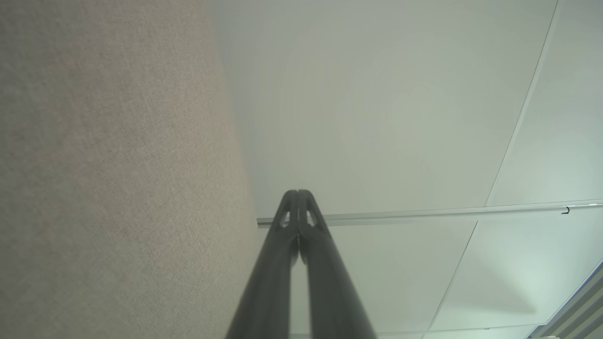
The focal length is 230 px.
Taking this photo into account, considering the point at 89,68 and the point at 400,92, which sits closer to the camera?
the point at 89,68

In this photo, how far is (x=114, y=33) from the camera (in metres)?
0.17

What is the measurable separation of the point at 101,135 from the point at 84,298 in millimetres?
107

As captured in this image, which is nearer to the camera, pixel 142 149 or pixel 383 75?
pixel 142 149

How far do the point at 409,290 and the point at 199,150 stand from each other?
3.676 feet

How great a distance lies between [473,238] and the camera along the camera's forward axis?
34.02 inches

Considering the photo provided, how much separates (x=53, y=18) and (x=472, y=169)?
93.6 cm

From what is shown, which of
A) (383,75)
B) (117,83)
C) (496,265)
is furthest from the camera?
(496,265)

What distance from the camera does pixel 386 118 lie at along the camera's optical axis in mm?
685

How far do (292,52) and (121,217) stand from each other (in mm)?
574

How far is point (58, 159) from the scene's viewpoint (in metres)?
0.13

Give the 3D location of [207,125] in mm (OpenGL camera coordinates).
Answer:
(-124, 51, -309)

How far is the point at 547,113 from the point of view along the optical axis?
25.10 inches

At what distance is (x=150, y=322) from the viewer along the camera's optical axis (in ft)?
0.63

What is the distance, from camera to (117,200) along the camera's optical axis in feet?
0.54

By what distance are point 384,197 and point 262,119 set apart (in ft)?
1.62

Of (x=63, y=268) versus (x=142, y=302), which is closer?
(x=63, y=268)

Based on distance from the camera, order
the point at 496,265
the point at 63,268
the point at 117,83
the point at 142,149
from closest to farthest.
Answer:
the point at 63,268 < the point at 117,83 < the point at 142,149 < the point at 496,265

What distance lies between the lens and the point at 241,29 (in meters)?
0.60

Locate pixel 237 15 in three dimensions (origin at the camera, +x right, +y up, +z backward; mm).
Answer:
(-160, 378, -581)

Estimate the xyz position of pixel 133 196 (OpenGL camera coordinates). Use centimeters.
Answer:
(-13.1, -2.6, -17.9)

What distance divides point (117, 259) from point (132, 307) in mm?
45

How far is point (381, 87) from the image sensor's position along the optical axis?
2.130 feet
